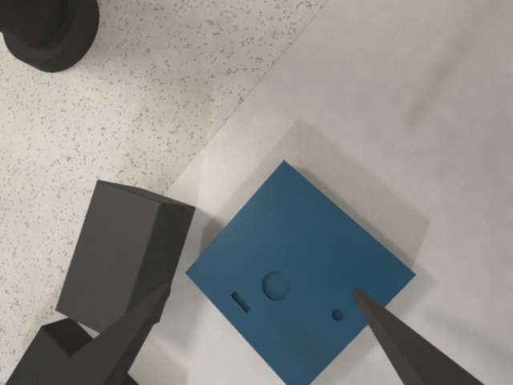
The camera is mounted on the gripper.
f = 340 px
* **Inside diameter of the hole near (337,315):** 0.007 meters
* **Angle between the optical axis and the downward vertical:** 17°
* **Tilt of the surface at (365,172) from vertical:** 90°
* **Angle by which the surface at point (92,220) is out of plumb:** 90°
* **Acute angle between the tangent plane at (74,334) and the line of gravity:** 0°
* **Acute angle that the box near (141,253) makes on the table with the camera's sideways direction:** 72°
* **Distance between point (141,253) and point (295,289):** 0.099 meters
